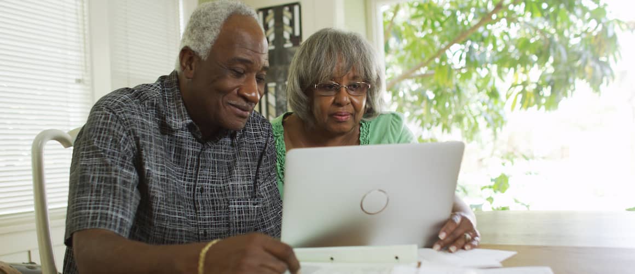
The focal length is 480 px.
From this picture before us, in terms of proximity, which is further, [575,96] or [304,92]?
[575,96]

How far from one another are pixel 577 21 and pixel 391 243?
294 centimetres

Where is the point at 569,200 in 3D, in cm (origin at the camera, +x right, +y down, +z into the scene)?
(196, 49, 373)

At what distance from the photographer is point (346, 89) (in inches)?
64.7

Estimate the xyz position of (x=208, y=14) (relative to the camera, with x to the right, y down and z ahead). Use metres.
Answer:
(-0.28, -0.32, 1.25)

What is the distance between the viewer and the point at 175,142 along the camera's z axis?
4.03 ft

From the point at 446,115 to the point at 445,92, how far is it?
19 cm

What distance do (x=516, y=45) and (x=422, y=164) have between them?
300cm

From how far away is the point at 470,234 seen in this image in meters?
1.10

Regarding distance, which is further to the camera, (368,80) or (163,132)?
(368,80)

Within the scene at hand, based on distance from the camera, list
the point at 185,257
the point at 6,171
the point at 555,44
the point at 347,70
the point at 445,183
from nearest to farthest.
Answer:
the point at 185,257 → the point at 445,183 → the point at 347,70 → the point at 6,171 → the point at 555,44

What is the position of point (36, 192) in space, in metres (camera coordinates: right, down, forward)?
(-0.59, 0.12, 1.01)

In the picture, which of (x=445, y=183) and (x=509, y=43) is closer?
(x=445, y=183)

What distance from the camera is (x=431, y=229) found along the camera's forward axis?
40.9 inches

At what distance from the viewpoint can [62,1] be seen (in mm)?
2564

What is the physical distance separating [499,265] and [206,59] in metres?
0.84

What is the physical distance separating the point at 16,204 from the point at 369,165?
2.09 meters

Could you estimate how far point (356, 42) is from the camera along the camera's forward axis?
1679 millimetres

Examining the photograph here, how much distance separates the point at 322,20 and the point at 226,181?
1978 millimetres

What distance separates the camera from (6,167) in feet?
7.34

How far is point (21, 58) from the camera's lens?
2.33m

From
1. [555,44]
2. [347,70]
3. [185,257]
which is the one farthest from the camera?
[555,44]

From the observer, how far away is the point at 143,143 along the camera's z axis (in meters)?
1.09
